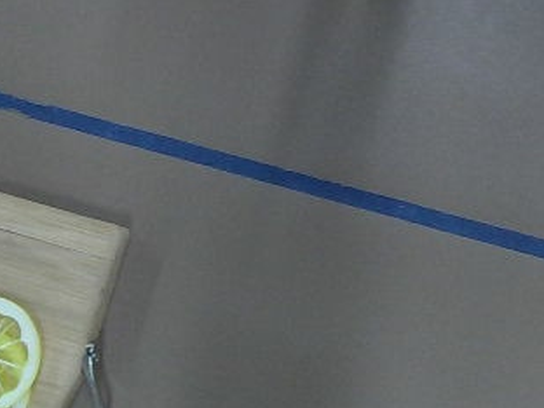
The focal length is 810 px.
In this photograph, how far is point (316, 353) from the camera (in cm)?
42.5

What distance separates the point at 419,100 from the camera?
1.426 feet

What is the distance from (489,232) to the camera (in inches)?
16.58

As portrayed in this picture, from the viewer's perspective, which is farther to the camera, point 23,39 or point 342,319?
point 23,39

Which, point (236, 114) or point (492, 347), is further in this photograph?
point (236, 114)

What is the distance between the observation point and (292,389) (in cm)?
42.5

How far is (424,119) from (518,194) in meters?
0.065

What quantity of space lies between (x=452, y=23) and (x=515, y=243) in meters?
0.126

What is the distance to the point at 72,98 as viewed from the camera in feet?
1.509

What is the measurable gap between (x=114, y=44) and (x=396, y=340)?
22.6cm

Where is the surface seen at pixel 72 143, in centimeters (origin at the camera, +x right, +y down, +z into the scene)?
(-10.9, -3.3, 45.6)

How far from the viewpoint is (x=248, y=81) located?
17.65 inches

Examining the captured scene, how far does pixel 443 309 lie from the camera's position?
0.419 meters

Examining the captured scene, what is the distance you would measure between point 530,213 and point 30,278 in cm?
26.4

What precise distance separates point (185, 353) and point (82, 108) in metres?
0.146

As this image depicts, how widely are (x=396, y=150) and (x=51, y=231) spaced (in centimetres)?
18.7

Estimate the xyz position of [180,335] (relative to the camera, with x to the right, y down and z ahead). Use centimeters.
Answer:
(-4.8, 7.0, 43.5)

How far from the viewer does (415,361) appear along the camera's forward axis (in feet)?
1.372

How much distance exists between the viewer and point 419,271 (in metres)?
0.424

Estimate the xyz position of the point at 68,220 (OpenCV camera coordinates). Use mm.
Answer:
(-105, 9, 436)

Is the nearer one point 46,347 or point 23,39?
point 46,347
